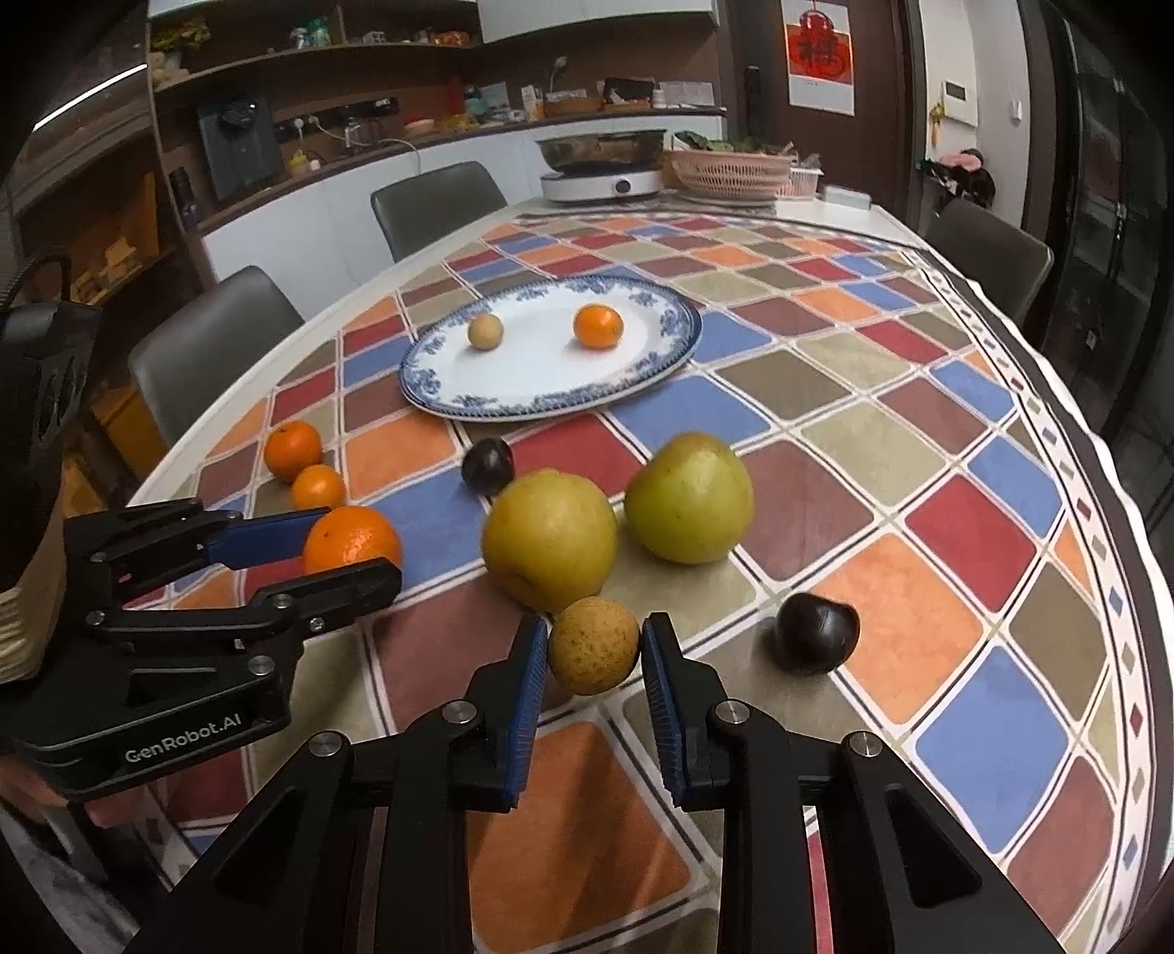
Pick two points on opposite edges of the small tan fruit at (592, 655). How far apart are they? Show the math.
Real span ≈ 2.7 cm
Edge pixels: (588, 696), (600, 597)
Apparent span = √((600 - 588)² + (696 - 597)²) = 100 px
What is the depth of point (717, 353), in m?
0.283
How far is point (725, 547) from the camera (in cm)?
15.6
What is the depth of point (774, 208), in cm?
65.1
